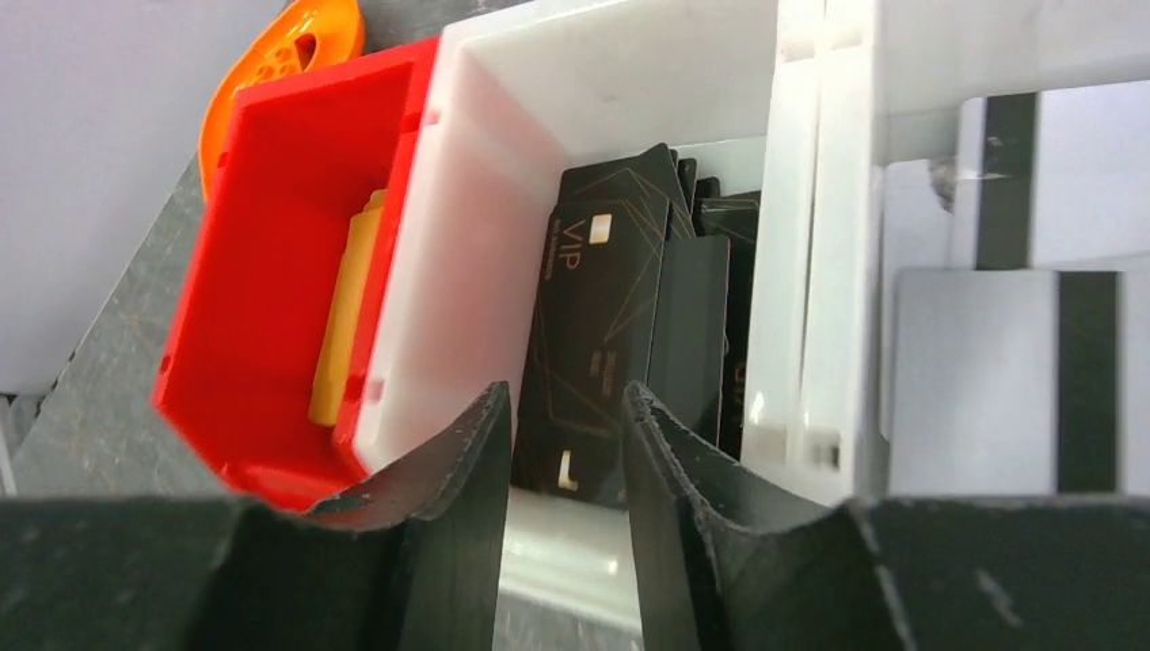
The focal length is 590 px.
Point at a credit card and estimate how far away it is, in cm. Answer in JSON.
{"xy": [593, 326], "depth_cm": 21.4}
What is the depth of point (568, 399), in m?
0.213
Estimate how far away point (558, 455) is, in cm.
20.8
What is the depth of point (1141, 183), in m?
0.149
